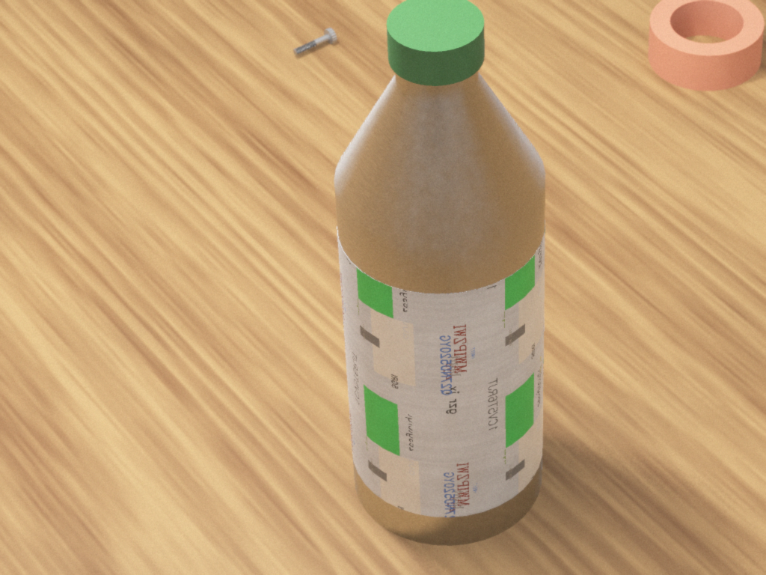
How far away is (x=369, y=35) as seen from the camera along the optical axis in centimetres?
105.1

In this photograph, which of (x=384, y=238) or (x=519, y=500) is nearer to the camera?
(x=384, y=238)

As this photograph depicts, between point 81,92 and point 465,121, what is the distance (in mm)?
347

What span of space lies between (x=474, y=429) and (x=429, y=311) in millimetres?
58

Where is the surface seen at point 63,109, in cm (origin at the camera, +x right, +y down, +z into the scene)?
(-14.0, -7.8, 101.9)

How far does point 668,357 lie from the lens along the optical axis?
89.0 cm

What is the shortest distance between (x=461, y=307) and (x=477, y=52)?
86mm

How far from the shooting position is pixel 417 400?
0.777 metres

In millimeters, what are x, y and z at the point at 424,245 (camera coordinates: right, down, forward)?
(13, -13, 730)

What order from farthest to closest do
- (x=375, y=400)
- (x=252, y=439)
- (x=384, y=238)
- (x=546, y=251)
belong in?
(x=546, y=251) > (x=252, y=439) > (x=375, y=400) > (x=384, y=238)

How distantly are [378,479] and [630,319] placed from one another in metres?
0.144

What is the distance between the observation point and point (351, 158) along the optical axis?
746mm

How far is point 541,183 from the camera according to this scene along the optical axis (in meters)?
0.748

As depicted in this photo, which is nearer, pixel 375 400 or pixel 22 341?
pixel 375 400

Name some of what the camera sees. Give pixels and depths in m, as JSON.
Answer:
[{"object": "bolt", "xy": [327, 37], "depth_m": 1.044}]

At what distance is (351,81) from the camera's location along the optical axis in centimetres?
102.7

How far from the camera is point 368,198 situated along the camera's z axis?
28.95 inches

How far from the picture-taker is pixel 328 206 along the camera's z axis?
37.95 inches
